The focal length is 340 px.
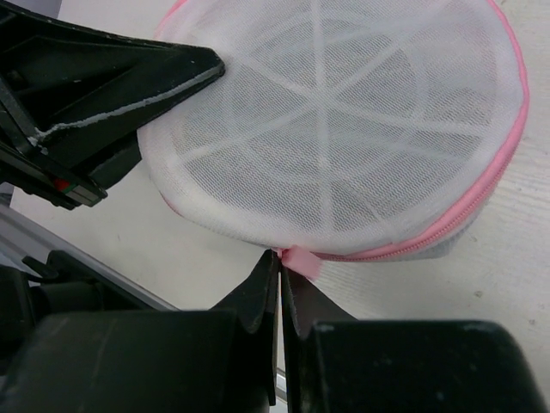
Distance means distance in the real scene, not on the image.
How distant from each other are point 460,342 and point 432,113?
0.11 metres

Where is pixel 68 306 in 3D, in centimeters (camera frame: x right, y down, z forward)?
(-20.6, 9.1, 32.2)

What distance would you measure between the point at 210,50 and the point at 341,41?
5.8cm

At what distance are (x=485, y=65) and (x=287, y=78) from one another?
0.08 metres

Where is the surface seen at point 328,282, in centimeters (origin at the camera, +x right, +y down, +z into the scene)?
(3.7, 5.5, 26.4)

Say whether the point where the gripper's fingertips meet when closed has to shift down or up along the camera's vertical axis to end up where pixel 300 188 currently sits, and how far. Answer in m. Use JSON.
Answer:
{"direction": "up", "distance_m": 0.027}

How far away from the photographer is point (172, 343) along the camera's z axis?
3.3 centimetres

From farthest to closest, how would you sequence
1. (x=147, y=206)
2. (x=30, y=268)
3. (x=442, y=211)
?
(x=30, y=268)
(x=147, y=206)
(x=442, y=211)

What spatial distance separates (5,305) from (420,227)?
314 millimetres

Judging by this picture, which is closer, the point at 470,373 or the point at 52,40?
the point at 470,373

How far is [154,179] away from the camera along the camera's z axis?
14.2 centimetres

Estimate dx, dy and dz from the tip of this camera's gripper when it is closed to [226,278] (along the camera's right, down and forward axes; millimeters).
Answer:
(-49, 42, 158)

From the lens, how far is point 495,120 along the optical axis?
11.8cm

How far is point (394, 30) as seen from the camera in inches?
5.34

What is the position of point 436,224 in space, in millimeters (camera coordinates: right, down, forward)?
(53, 4, 116)

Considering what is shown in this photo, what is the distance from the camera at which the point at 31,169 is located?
130mm

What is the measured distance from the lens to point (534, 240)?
20.7cm

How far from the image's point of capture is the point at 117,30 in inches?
16.24

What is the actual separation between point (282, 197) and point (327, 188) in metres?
0.02

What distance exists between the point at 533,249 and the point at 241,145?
0.19m

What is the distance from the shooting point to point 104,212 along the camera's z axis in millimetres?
393

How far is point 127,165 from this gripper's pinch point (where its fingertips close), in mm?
84

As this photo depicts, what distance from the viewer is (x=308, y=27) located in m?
0.15

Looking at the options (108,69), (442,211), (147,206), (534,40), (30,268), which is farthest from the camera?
(30,268)

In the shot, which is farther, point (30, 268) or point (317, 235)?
point (30, 268)

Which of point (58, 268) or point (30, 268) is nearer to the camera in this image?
point (58, 268)

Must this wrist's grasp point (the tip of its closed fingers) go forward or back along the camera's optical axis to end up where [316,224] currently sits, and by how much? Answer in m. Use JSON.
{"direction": "back", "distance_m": 0.025}
